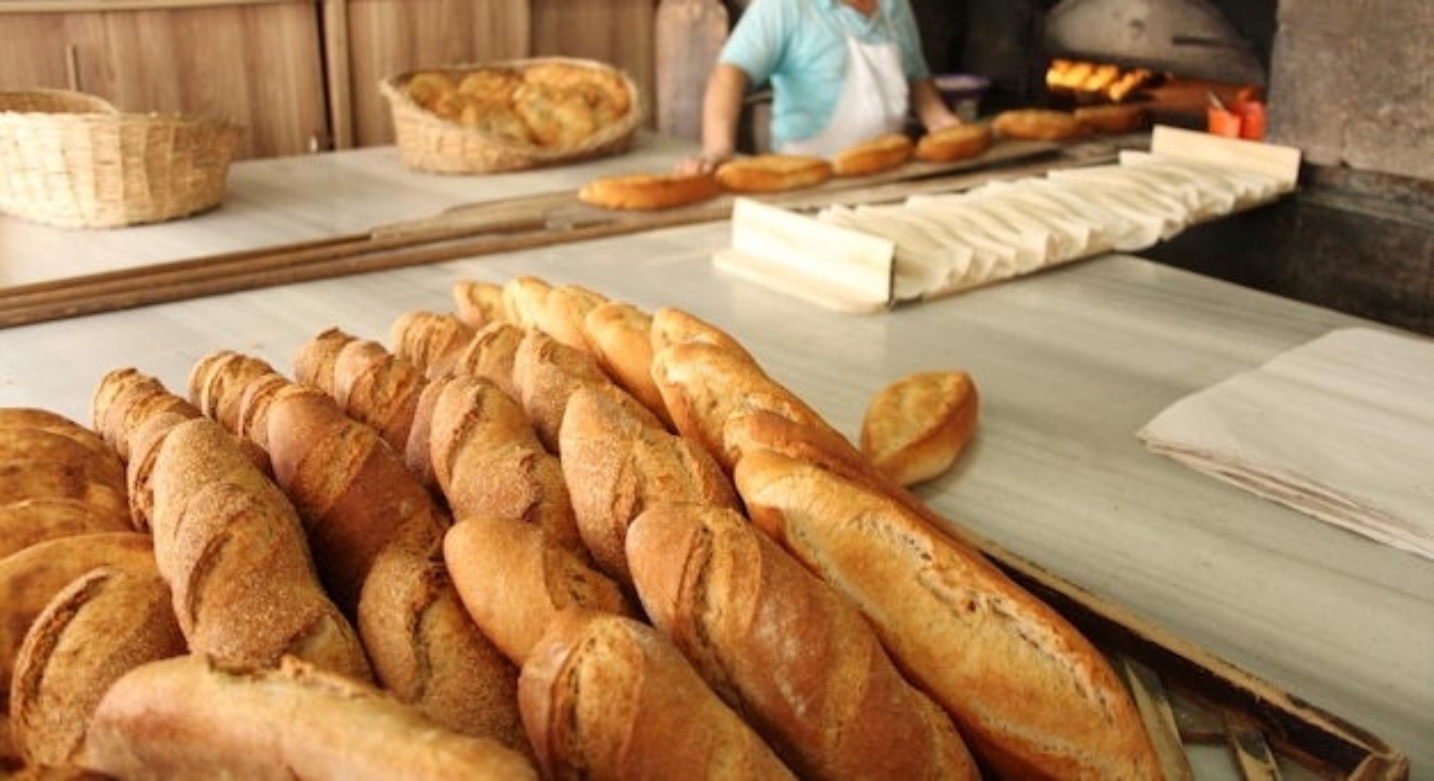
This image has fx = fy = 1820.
From this vantage point, how far off is the basket of bread rolls at pixel [511, 115], in meters? Roughly is fine. Tell me briefly.
3.9 m or so.
How long is the pile of bread at pixel [528, 101], in meters? Roughly is fine. Tell me briefly.
Looks like 0.5 m.
Which is bigger, the scored bread crust at pixel [649, 191] or the basket of bread rolls at pixel [511, 115]? Tell me briefly.
The basket of bread rolls is larger.
Okay, and how long is the woven basket at pixel [486, 147], in meters? Roughly is fine. Tell me briefly.
Probably 0.5 m.
Of the scored bread crust at pixel [649, 191] and the white apron at pixel [862, 101], which is a longer way from the camera? Tell me briefly.
The white apron is more distant.
distance from camera to the pile of bread at pixel [528, 101], in meters? Roughly is fine. Tell me briefly.
I'd estimate 4.0 m.
